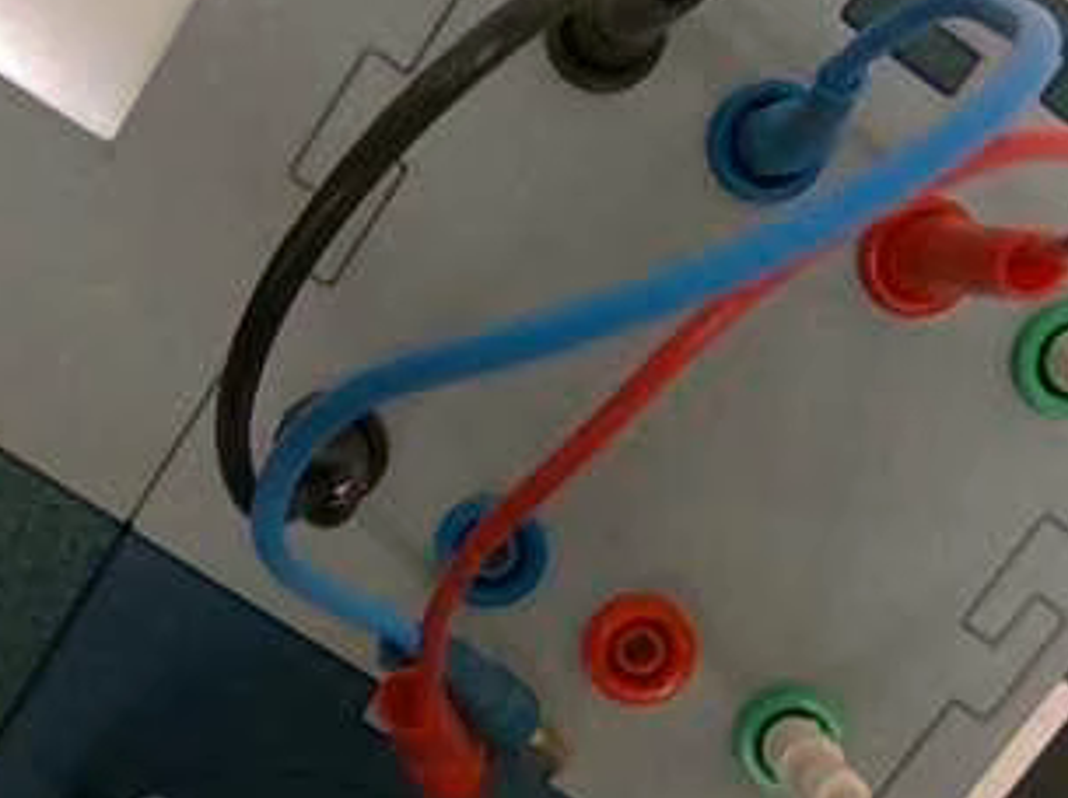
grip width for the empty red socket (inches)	0.6
